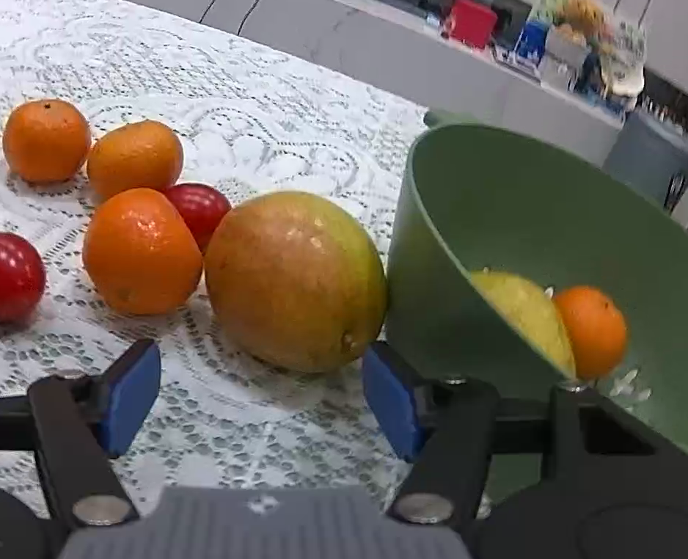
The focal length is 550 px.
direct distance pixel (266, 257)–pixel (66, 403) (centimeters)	10.3
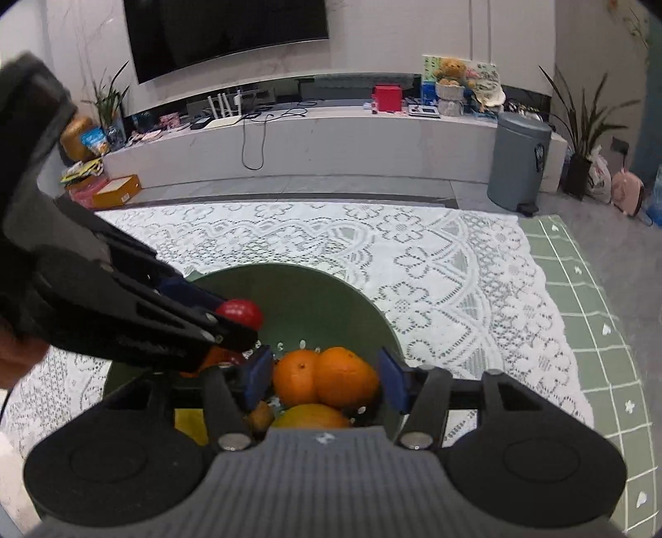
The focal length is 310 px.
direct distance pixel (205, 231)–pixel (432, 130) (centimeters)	120.5
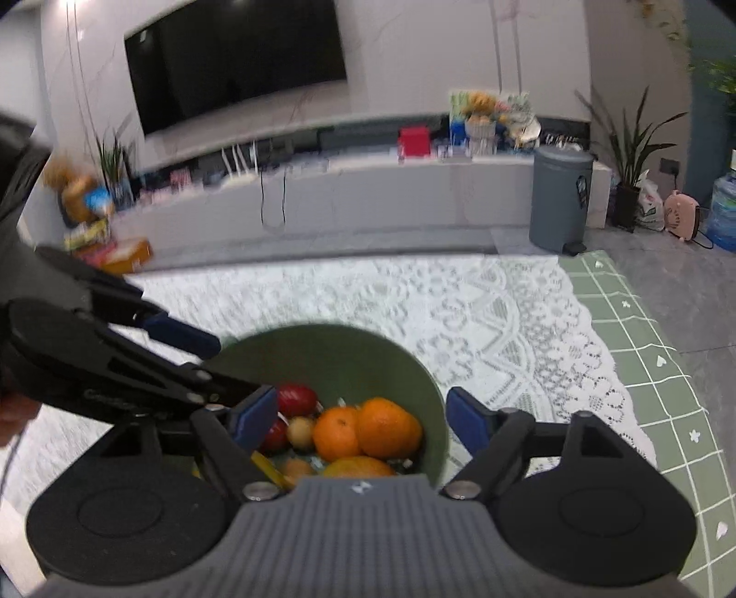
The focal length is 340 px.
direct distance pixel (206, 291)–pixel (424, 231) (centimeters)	117.3
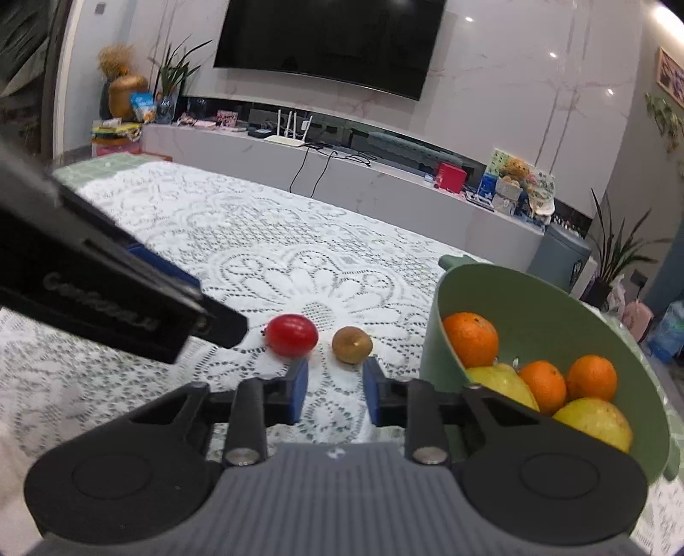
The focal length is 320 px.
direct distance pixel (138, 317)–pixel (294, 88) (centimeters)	186.6
